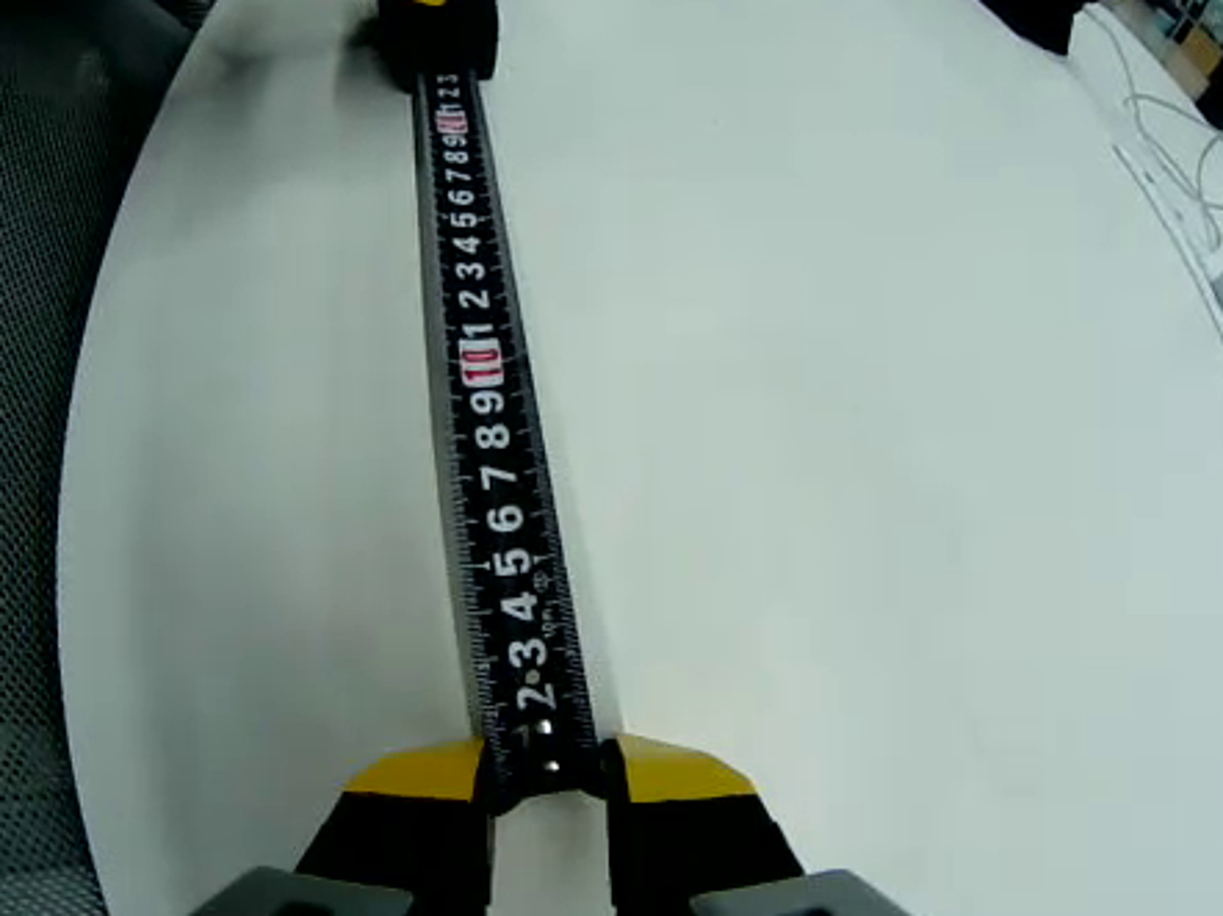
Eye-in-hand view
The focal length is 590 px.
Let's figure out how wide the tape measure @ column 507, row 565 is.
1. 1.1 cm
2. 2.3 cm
2.
